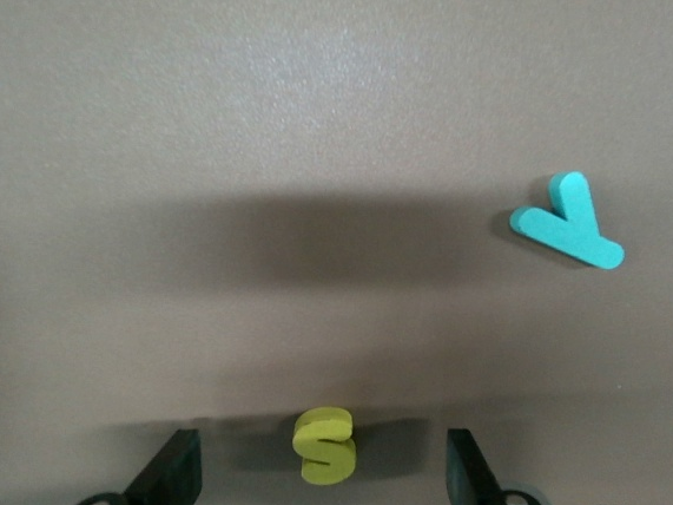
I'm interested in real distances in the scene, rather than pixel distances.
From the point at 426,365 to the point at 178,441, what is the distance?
0.082 meters

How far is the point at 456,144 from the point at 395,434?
0.319 ft

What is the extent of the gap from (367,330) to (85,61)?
114 mm

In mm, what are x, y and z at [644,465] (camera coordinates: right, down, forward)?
(109, 76, 154)

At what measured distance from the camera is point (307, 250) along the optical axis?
14.2 centimetres

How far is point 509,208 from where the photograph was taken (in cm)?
13.9

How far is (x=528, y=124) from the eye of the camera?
0.441 ft

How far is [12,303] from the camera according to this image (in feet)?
0.477

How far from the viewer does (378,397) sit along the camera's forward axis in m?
0.151

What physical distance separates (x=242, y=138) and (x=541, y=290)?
0.104 metres

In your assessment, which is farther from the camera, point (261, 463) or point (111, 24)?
point (261, 463)

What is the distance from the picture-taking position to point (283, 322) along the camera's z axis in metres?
0.146

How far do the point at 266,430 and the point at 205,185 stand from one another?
0.083 meters

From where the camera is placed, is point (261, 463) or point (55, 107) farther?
point (261, 463)

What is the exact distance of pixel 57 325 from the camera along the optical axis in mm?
147

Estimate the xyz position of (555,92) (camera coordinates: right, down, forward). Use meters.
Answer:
(0.064, -0.047, 0.133)

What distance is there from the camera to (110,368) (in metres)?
0.149

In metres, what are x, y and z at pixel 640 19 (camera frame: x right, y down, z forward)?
(0.087, -0.066, 0.129)

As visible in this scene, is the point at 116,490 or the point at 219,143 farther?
the point at 116,490

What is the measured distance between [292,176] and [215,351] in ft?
0.201

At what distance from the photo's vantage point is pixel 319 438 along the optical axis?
0.480ft
